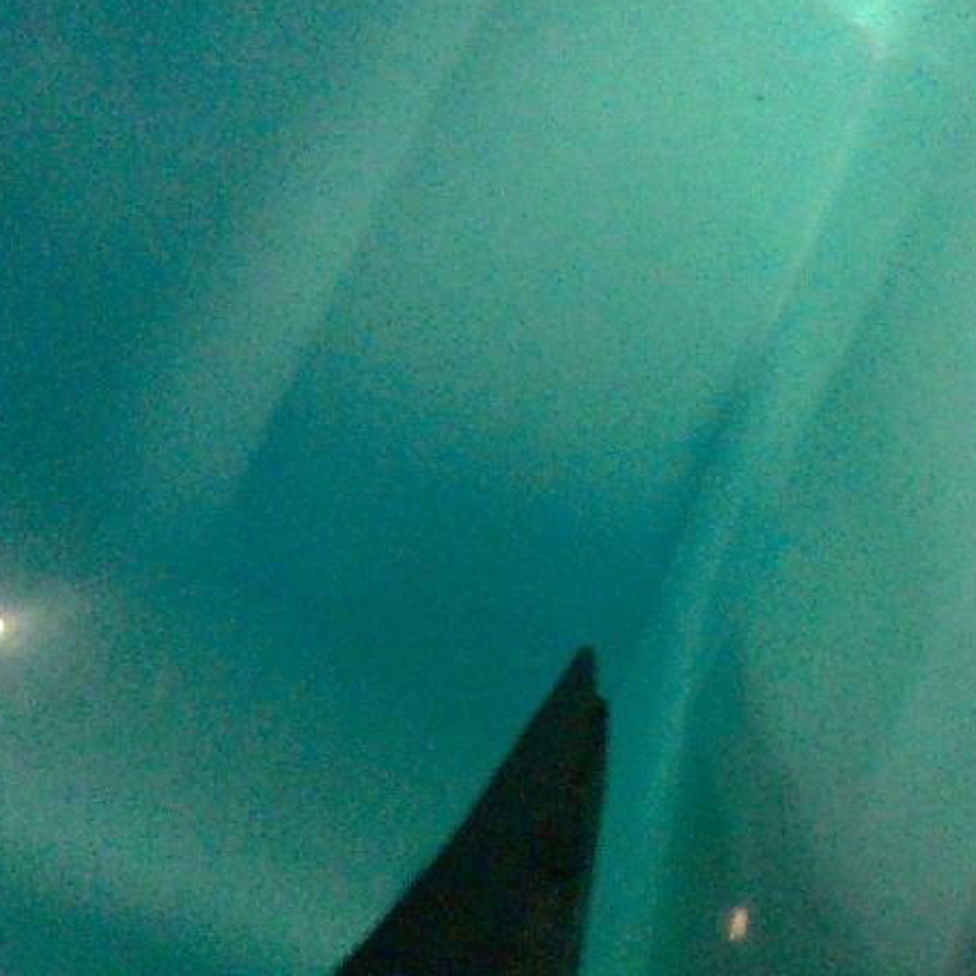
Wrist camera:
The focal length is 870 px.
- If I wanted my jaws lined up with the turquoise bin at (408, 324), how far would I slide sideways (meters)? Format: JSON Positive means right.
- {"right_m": -0.046}
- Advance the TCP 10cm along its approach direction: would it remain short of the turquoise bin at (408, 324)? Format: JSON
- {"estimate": false}
